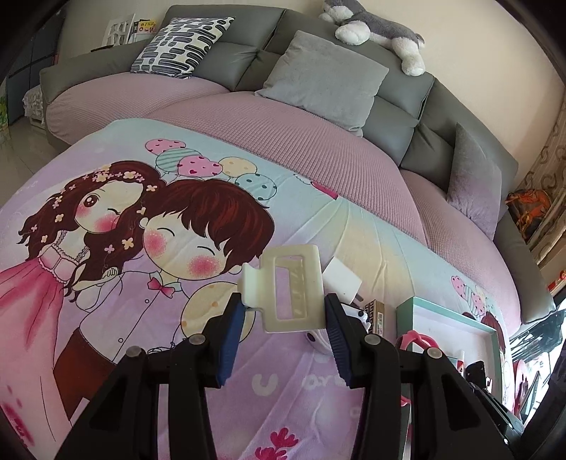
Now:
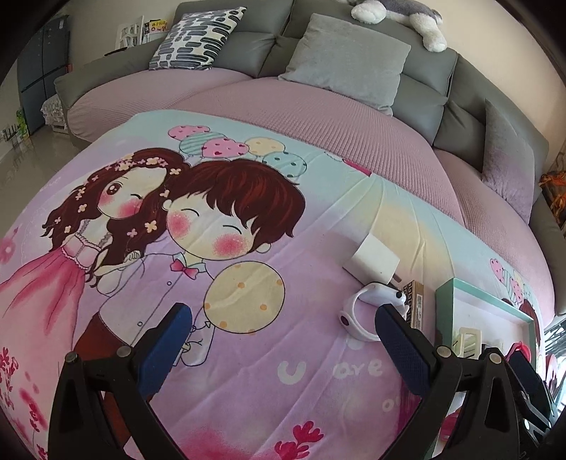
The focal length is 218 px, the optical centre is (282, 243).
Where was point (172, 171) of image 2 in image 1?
[148, 187]
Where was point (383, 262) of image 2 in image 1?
[346, 283]
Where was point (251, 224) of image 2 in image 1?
[223, 246]
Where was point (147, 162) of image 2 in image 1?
[124, 175]
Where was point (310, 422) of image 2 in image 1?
[285, 429]
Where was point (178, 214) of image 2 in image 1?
[154, 232]
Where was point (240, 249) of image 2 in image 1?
[213, 270]
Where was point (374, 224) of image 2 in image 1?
[338, 247]
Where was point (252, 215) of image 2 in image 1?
[224, 237]
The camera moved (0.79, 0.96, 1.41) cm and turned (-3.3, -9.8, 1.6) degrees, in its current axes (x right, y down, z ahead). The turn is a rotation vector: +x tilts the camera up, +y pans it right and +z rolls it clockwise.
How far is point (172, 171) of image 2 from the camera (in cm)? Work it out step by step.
Match in image 1: (148, 187)
Lens distortion: too large to triangulate
Depth ≈ 22.4 cm
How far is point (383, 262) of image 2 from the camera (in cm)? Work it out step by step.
Match in image 1: (346, 283)
Lens distortion: too large to triangulate
Depth ≈ 18.4 cm
